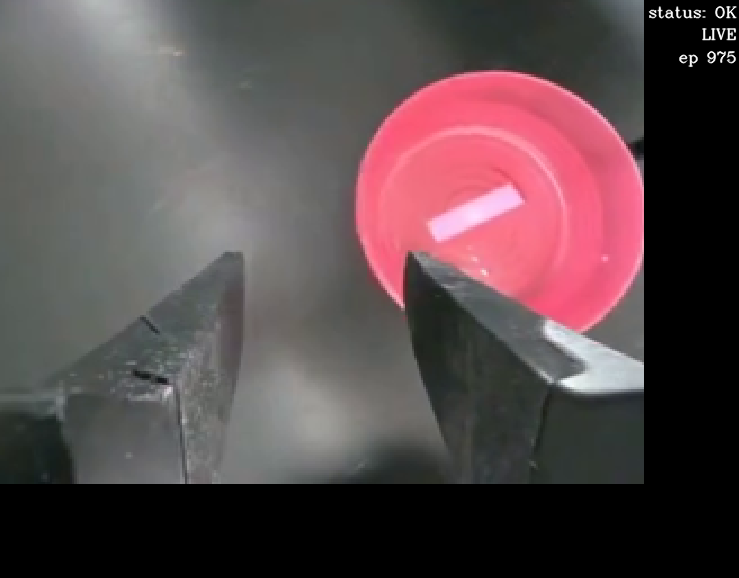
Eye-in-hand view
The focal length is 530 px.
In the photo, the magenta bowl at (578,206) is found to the right of the gripper.
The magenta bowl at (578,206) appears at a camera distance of 24.5 centimetres.
